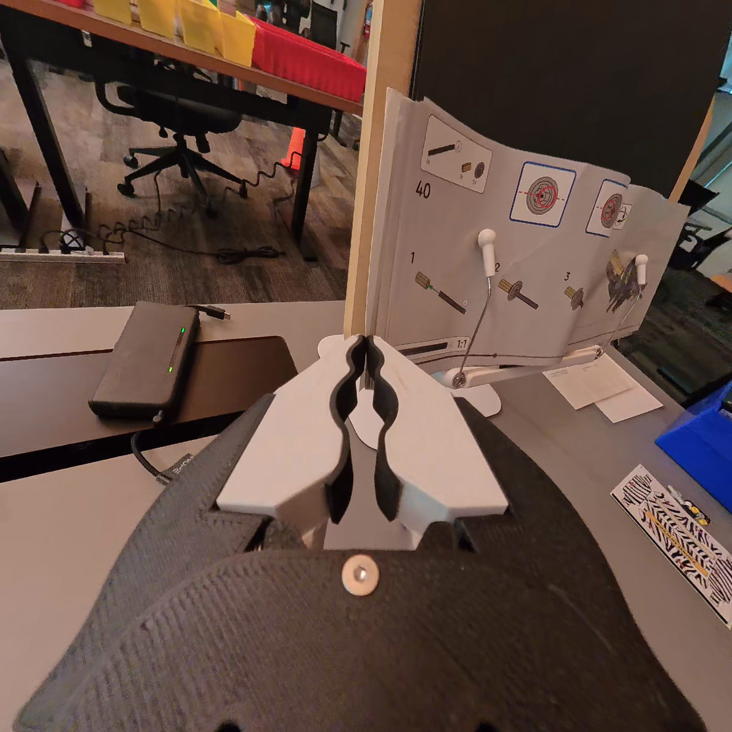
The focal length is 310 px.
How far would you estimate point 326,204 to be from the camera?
7.839ft

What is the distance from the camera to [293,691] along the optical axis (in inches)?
1.54

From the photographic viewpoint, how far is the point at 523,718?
3.7 centimetres

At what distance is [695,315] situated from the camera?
11.435ft

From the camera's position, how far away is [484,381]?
0.737ft

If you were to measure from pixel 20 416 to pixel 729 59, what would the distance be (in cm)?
802.0

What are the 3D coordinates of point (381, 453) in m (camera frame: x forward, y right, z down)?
(0.077, 0.004, 0.022)

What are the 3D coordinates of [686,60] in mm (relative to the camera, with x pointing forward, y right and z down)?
(215, 224, -214)

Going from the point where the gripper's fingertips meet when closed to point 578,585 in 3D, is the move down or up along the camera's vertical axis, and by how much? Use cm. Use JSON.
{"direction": "down", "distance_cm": 5.2}

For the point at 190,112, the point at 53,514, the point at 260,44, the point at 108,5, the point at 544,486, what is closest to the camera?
the point at 544,486

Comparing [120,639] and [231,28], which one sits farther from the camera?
[231,28]

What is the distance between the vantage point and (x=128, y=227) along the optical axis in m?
1.486

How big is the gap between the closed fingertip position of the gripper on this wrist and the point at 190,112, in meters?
1.981

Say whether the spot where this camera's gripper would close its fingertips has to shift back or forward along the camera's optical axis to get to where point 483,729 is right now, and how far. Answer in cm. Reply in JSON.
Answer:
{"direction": "back", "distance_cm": 11.5}

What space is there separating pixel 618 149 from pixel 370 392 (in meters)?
0.289

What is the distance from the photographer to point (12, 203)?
124.7cm

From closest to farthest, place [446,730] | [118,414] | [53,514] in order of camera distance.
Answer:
[446,730] < [53,514] < [118,414]

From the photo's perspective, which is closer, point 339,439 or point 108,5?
point 339,439

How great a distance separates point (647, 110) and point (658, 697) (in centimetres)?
32.1

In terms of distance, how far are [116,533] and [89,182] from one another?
2196 mm

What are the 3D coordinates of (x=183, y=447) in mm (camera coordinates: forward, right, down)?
(259, -154, 69)

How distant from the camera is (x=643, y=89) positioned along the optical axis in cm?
20.4

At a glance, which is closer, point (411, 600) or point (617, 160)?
point (411, 600)

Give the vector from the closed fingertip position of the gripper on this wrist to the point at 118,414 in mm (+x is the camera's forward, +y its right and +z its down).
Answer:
(101, -205, 55)

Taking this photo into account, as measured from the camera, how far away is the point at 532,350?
229mm

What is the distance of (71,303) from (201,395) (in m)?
1.248

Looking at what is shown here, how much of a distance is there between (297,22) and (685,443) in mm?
1924
